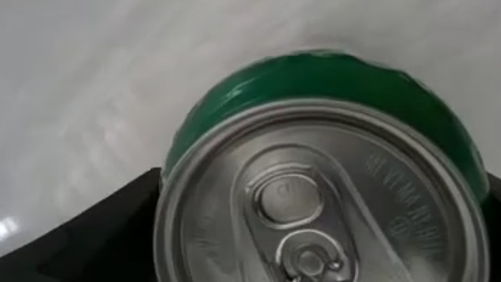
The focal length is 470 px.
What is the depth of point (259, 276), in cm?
8.2
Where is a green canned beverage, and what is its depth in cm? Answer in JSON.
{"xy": [322, 262], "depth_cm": 7.9}
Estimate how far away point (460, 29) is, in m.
0.174
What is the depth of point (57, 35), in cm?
20.2
